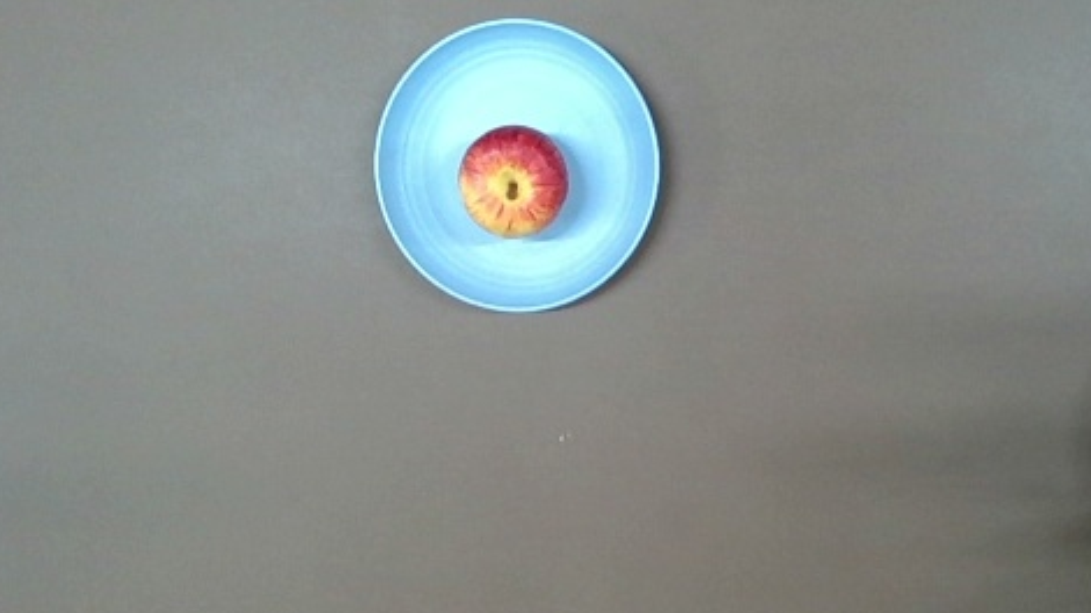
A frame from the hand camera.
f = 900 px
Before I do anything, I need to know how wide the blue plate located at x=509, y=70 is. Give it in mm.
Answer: Approximately 198 mm.
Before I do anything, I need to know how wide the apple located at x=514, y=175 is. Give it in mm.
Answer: Approximately 69 mm.
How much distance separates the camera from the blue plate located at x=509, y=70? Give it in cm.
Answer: Approximately 62.1 cm.
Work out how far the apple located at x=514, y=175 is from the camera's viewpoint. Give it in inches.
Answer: Depth: 22.8 in.
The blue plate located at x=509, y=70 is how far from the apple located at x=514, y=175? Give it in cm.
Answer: Close to 9.1 cm.
